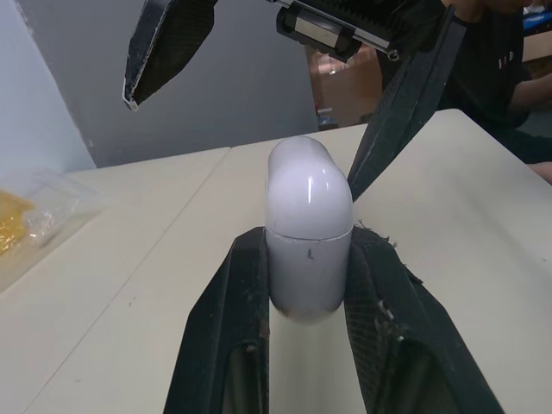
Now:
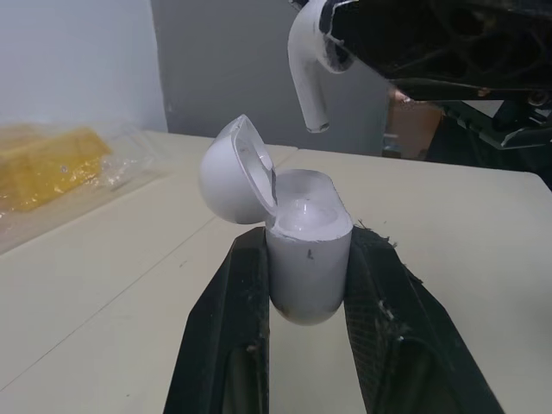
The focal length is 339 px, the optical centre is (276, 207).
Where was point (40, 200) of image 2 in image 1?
out of view
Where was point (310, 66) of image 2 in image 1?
moved
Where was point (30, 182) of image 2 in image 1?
out of view
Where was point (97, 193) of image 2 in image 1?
[23, 255]
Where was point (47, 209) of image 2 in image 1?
out of view
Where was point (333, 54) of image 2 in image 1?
moved
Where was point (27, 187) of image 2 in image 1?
out of view
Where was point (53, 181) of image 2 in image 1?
out of view
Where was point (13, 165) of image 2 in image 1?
out of view
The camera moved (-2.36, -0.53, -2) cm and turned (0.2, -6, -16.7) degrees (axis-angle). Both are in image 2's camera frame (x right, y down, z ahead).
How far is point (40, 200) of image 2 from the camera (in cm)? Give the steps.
Same point in image 1: out of view, so can't triangulate
Estimated depth ~ 39.9 cm
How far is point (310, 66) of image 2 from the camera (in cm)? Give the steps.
Same point in image 1: it moved, so can't triangulate
Estimated depth ~ 8.3 cm
